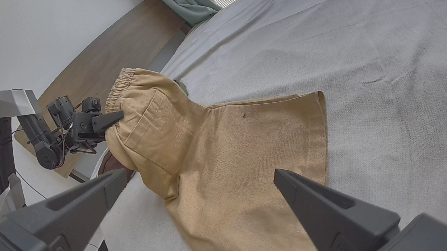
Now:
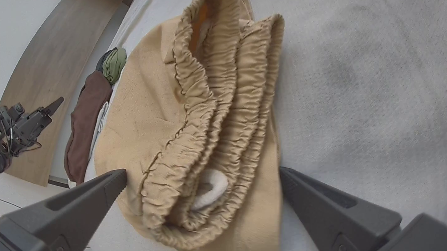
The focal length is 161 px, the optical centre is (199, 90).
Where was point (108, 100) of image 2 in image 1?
hidden
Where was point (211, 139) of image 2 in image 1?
moved
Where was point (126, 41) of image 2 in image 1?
[186, 77]
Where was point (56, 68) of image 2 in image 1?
[108, 75]
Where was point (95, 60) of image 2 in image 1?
hidden
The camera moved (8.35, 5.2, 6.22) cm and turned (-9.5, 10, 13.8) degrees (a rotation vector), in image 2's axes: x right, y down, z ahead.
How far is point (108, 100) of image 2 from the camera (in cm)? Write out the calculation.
In image 1: hidden, so can't triangulate
Depth by eye ≈ 42.6 cm
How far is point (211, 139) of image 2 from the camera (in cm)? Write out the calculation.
In image 1: it moved, so can't triangulate
Depth by eye ≈ 8.0 cm
